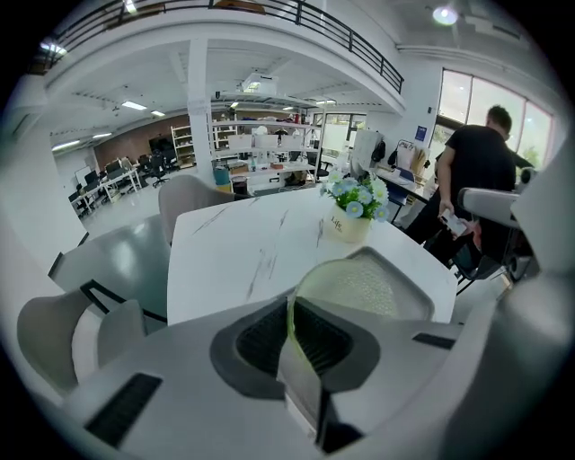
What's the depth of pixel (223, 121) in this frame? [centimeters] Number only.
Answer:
145.3
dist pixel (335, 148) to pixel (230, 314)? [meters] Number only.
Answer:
6.844
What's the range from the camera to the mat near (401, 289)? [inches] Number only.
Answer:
9.3
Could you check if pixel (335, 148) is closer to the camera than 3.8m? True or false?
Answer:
false
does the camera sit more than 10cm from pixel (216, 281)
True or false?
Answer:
true
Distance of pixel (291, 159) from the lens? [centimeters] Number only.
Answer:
319.4
